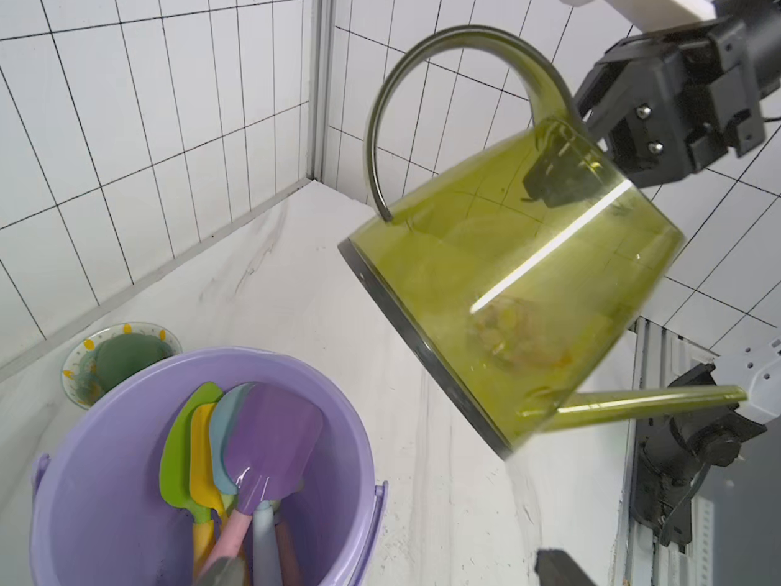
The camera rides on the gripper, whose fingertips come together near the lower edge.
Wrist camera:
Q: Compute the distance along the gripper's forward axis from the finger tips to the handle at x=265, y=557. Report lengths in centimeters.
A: 16.9 centimeters
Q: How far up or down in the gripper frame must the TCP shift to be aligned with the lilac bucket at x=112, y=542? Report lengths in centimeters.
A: down 17.1 centimeters
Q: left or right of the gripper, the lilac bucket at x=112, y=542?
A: left
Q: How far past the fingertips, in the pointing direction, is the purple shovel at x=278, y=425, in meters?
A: 0.214 meters
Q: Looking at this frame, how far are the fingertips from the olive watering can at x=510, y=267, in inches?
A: 4.8 inches
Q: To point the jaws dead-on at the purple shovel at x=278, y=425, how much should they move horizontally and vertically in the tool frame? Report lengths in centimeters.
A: left 8.0 centimeters and down 13.2 centimeters
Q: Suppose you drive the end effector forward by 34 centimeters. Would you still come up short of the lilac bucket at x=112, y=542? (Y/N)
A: N
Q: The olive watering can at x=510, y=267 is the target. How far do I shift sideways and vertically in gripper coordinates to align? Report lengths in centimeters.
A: right 5.6 centimeters and up 3.2 centimeters
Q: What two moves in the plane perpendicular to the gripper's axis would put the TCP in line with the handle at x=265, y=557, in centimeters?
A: left 9.1 centimeters and down 22.4 centimeters
